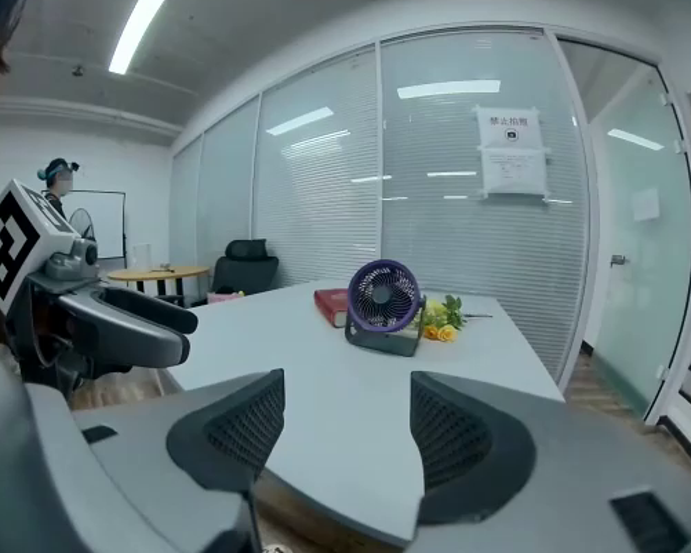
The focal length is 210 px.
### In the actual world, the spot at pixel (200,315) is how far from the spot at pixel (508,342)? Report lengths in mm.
approximately 903 millimeters

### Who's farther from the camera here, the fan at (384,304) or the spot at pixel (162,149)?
the spot at pixel (162,149)

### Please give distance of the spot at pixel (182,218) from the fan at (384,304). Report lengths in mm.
approximately 3126 millimeters

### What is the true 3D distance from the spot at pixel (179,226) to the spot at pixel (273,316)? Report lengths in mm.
approximately 2875 millimeters

